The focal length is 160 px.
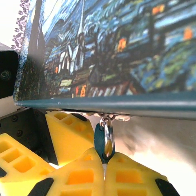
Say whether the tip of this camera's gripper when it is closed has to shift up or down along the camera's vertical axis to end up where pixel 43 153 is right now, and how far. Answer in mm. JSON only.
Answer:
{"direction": "down", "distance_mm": 23}

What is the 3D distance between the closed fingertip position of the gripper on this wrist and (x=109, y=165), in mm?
21

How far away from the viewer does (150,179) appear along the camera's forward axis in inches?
2.42

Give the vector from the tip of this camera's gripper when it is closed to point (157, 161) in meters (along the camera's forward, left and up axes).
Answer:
(0.020, -0.039, -0.010)

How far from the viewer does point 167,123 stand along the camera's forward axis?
11.2 cm

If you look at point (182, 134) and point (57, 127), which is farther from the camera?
point (57, 127)

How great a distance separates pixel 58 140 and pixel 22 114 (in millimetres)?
42

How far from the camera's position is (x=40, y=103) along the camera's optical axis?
0.09 metres

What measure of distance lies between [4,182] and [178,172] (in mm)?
103

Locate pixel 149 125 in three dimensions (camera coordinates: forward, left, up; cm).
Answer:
(12.5, -4.1, -2.1)

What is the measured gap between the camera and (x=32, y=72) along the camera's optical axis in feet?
0.34

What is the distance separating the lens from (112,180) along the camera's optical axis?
0.202ft

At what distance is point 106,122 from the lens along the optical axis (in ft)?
0.29

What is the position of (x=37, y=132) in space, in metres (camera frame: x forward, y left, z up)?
(0.167, 0.062, -0.036)

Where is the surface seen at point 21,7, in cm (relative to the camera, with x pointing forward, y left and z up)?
(56.6, 26.6, 31.3)

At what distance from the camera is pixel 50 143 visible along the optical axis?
16.2 centimetres

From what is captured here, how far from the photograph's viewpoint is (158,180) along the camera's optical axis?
0.06 m

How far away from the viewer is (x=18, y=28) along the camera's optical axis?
1.898 ft

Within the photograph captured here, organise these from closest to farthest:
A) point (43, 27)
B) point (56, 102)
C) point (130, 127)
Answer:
point (56, 102)
point (43, 27)
point (130, 127)

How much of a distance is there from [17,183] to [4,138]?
0.04 metres

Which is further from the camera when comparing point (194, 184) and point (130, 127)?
point (130, 127)

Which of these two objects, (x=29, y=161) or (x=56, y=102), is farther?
(x=29, y=161)

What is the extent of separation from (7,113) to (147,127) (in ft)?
0.41

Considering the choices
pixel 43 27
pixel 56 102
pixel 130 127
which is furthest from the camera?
pixel 130 127

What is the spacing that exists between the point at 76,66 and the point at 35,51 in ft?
0.18

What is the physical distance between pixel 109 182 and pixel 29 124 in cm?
12.2

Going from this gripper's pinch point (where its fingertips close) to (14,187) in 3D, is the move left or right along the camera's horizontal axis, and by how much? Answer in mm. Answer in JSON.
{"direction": "left", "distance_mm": 50}
